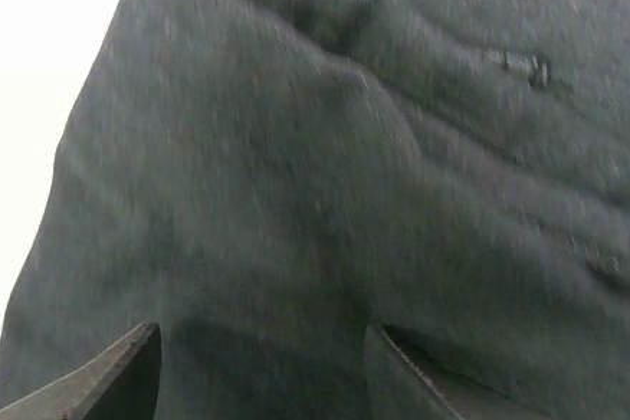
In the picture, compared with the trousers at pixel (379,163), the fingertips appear lower.
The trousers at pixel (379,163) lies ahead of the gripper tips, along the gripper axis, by 2 cm.
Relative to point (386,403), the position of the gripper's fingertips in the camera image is higher.
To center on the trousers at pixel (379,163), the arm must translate right.
